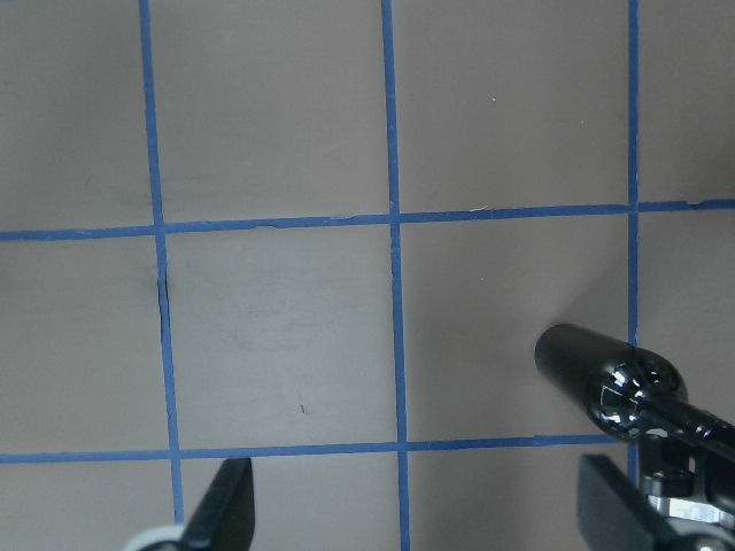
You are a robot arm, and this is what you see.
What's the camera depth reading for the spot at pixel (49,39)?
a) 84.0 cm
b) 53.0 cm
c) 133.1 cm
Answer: b)
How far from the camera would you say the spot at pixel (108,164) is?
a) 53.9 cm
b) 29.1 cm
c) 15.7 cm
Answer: a)
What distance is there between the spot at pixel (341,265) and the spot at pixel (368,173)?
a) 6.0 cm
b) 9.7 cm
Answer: b)
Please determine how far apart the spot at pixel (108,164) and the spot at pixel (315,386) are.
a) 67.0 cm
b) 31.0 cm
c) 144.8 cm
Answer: b)
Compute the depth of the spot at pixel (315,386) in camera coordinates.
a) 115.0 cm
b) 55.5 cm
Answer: b)
